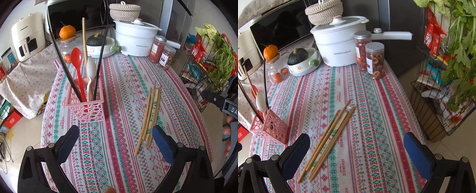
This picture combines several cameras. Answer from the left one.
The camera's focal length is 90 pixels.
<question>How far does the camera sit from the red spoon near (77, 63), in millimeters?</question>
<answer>~184 mm</answer>
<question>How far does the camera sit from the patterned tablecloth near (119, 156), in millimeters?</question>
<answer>~197 mm</answer>
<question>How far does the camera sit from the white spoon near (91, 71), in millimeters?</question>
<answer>~176 mm</answer>
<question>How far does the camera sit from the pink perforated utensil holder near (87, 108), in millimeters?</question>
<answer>~184 mm</answer>
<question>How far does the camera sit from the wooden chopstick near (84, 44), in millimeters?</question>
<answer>~151 mm</answer>
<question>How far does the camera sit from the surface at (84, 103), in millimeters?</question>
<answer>~163 mm</answer>
